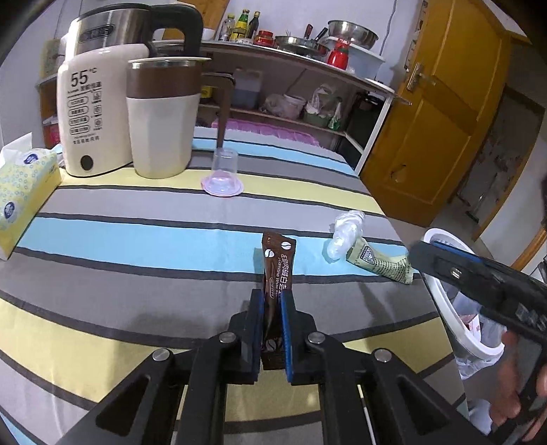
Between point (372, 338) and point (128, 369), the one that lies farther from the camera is point (372, 338).
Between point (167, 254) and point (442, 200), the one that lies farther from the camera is point (442, 200).
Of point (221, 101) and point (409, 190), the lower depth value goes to point (221, 101).
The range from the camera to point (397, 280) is 187 millimetres.
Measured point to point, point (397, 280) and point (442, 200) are 1567 millimetres apart.
